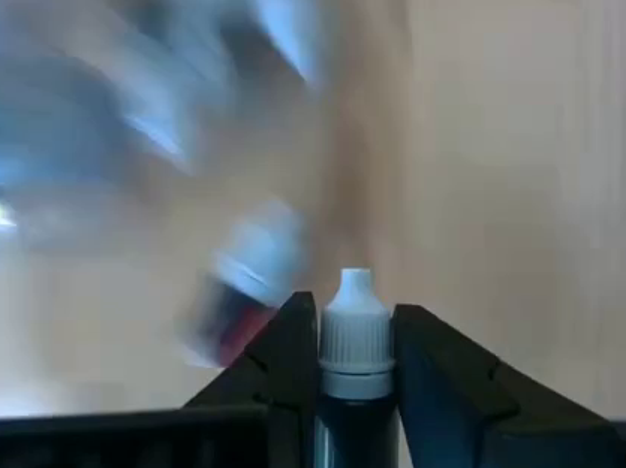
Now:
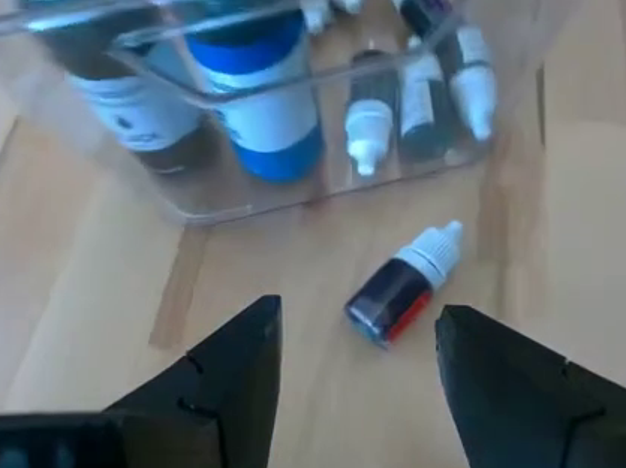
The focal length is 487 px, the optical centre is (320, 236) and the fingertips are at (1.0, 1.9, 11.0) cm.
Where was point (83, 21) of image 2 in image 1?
out of view
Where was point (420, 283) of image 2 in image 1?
[248, 309]
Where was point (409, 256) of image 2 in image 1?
[231, 276]
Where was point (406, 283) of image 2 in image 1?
[234, 311]
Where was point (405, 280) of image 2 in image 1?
[233, 309]
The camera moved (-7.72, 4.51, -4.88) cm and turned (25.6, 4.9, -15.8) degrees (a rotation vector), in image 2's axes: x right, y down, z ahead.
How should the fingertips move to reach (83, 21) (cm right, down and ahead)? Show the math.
Same point in image 1: out of view, so can't triangulate
Estimated depth ≈ 12.0 cm
Right of the camera = (x - centre x) × depth / focal length = (83 - 320) × 12.0 / 487 = -5.8 cm
Down from the camera = (y - centre y) × depth / focal length = (21 - 236) × 12.0 / 487 = -5.3 cm
Offset = (right, down, depth) - fingertips = (-5.8, -5.3, 12.0) - (1.0, 1.9, 11.0) = (-6.8, -7.2, 1.0) cm
Between the fingers? no
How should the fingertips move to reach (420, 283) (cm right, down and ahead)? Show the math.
Same point in image 1: (248, 309)
Lens distortion: small
With the camera's turn undone = (248, 309) rotated by (-25.6, -4.9, 15.8) degrees = (132, 531)
Disparity in x = 132 - 420 = -288 px
Pixels from centre = 132 - 320 = -188 px
Depth = (focal length × move right - pixels from centre × move ahead) / disparity = (487 × (-7.72) - (-188) × (-4.88)) / (-288) = (-3759.64 - 917.44) / (-288) = -4677.08 / (-288) = 16.2 cm
Right of the camera = (x - centre x) × depth / focal length = (420 - 320) × 16.2 / 487 = 3.3 cm
Down from the camera = (y - centre y) × depth / focal length = (283 - 236) × 16.2 / 487 = 1.6 cm
Offset = (right, down, depth) - fingertips = (3.3, 1.6, 16.2) - (1.0, 1.9, 11.0) = (2.3, -0.3, 5.2) cm
Between the fingers? no
